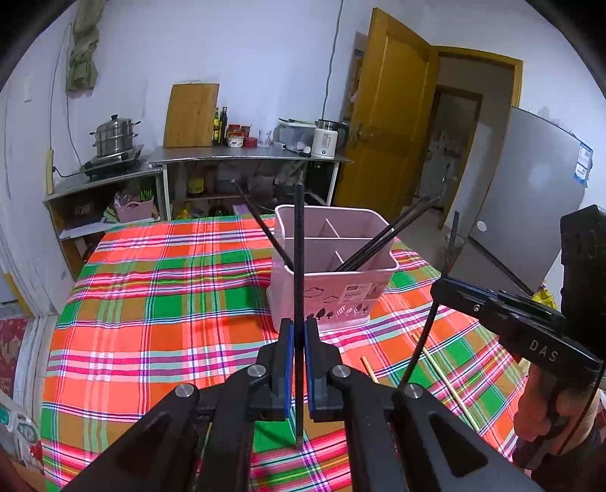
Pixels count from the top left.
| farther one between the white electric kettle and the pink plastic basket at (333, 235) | the white electric kettle |
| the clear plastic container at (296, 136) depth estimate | 136.0 cm |
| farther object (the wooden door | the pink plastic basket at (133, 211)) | the wooden door |
